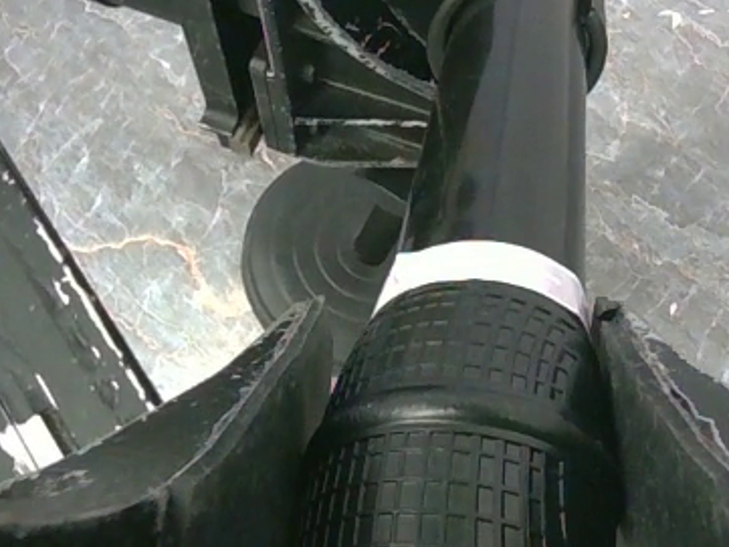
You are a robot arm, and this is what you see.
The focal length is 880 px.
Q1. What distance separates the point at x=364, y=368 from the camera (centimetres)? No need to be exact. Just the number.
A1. 12

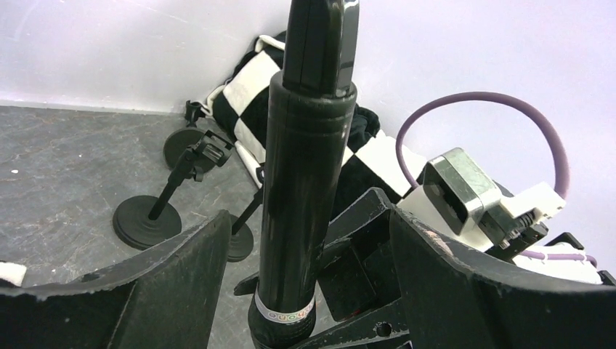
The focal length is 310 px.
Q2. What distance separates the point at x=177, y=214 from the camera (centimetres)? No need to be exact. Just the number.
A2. 59

